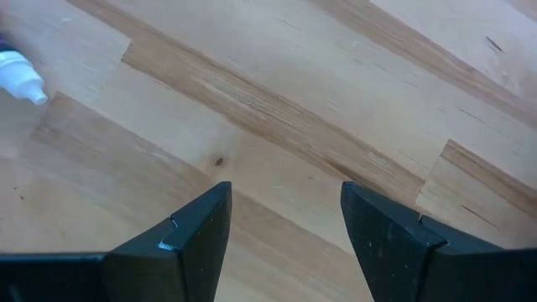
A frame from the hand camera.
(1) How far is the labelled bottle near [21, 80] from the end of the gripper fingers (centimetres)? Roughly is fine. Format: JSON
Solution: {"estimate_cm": 14}
